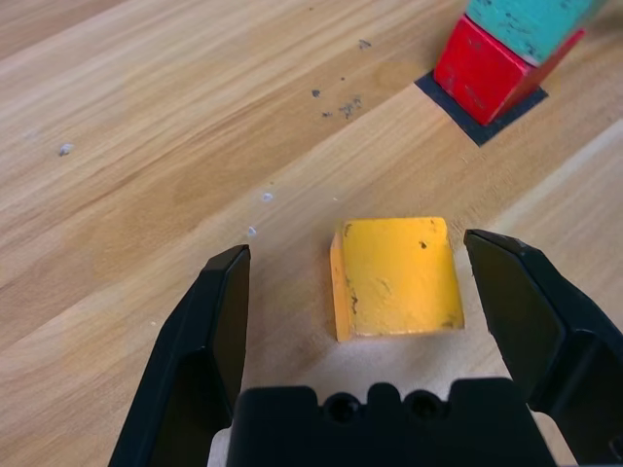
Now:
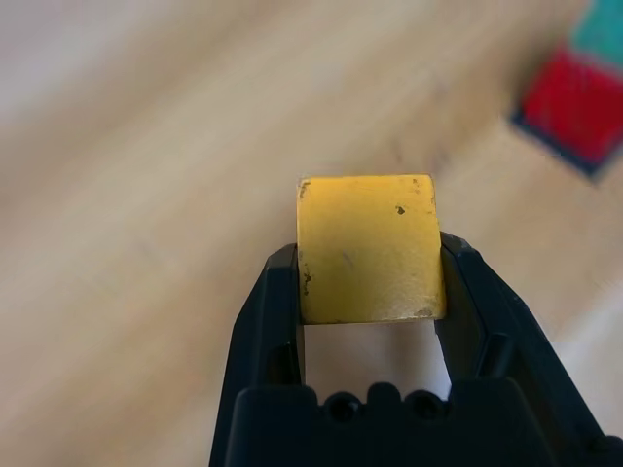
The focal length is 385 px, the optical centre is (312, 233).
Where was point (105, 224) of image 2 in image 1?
[12, 92]
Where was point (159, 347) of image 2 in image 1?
[47, 215]
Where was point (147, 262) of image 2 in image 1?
[51, 135]
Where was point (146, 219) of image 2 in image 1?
[57, 95]
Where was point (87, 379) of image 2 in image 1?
out of view
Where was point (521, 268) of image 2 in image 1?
[403, 194]
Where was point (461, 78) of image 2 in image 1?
[392, 21]
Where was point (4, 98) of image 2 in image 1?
out of view
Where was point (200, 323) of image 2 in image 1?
[93, 199]
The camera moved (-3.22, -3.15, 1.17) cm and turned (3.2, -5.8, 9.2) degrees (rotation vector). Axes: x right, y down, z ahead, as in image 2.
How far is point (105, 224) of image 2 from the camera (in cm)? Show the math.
Match in image 1: (12, 92)
Lens distortion: small
Corrected for the turn = (12, 92) rotated by (-3.2, 5.8, -9.2) degrees = (59, 167)
Disparity in y = 167 − 224 = -57 px
Pixels from centre = 167 − 233 = -66 px
Depth = (focal length × move down − pixels from centre × move ahead) / disparity = (385 × (-3.15) − (-66) × 1.17) / (-57) = (-1212.75 − (-77.22)) / (-57) = -1135.53 / (-57) = 19.9 cm
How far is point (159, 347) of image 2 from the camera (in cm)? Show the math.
Match in image 1: (47, 215)
Lens distortion: small
Corrected for the turn = (47, 215) rotated by (-3.2, 5.8, -9.2) degrees = (102, 274)
Disparity in y = 274 − 347 = -73 px
Pixels from centre = 274 − 233 = 41 px
Depth = (focal length × move down − pixels from centre × move ahead) / disparity = (385 × (-3.15) − 41 × 1.17) / (-73) = (-1212.75 − 47.97) / (-73) = -1260.72 / (-73) = 17.3 cm
